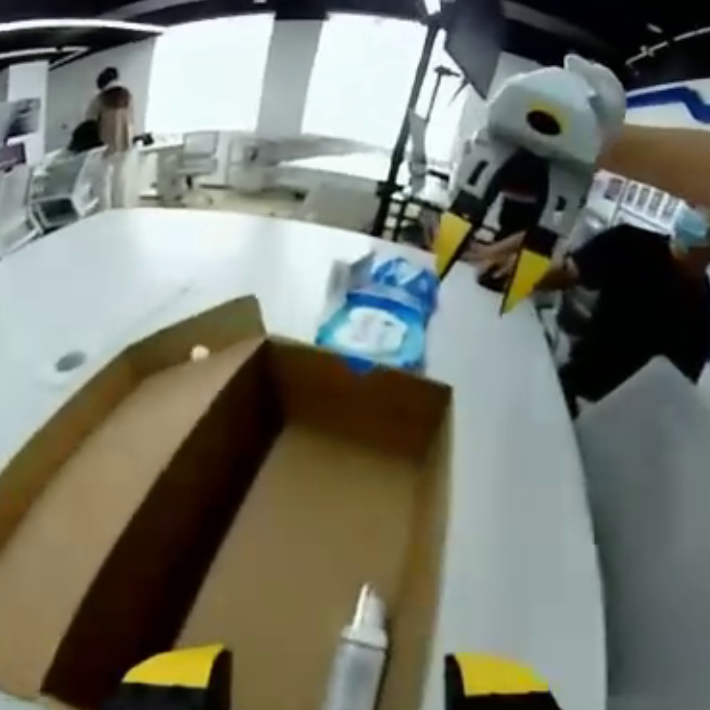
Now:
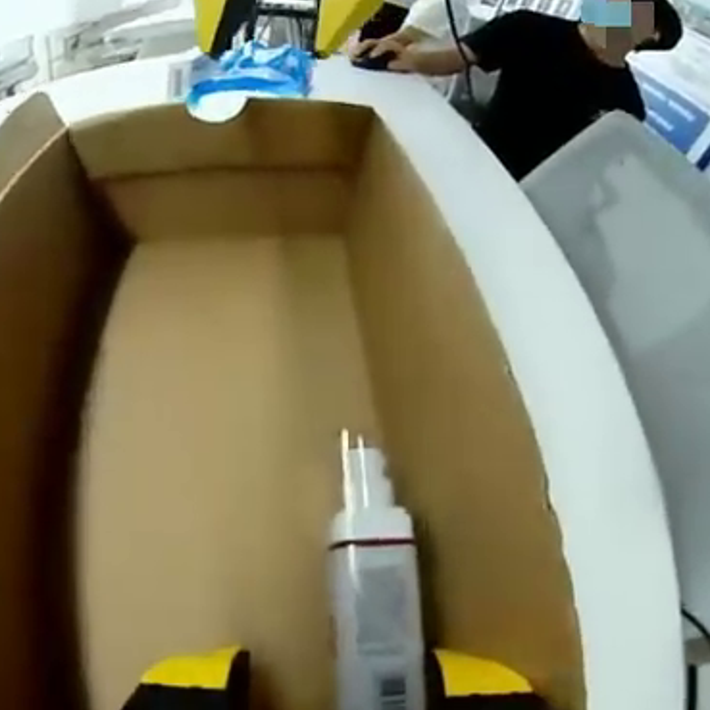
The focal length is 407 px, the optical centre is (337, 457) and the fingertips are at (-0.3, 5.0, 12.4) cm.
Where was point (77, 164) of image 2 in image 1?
[266, 362]
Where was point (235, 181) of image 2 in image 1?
[360, 408]
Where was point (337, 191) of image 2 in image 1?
[421, 435]
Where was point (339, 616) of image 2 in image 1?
[333, 679]
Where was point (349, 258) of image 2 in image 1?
[417, 481]
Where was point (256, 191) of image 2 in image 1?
[371, 419]
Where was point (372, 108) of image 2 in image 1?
[451, 389]
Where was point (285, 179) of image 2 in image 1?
[390, 418]
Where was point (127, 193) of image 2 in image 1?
[291, 391]
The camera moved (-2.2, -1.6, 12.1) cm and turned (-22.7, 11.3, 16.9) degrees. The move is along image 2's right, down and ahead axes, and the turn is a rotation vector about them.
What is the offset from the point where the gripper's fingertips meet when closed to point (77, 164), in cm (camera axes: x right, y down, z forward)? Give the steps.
Match in image 1: (266, 362)
Lens distortion: too large to triangulate
Estimated depth ~ 13.0 cm
Right of the camera ~ -12.9 cm
Down from the camera ~ -14.6 cm
From the fingertips = (right, down, depth) - fingertips = (-12.9, -14.6, 13.0) - (-0.3, 5.0, 12.4) = (-12.6, -19.6, 0.6) cm
Would the fingertips close on that exact spot? no
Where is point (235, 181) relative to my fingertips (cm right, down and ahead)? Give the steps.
Match in image 1: (360, 408)
Lens distortion: too large to triangulate
Estimated depth ~ 16.9 cm
Right of the camera ~ -5.2 cm
Down from the camera ~ -14.2 cm
From the fingertips = (right, down, depth) - fingertips = (-5.2, -14.2, 16.9) - (-0.3, 5.0, 12.4) = (-4.9, -19.2, 4.5) cm
Would the fingertips close on that exact spot? no
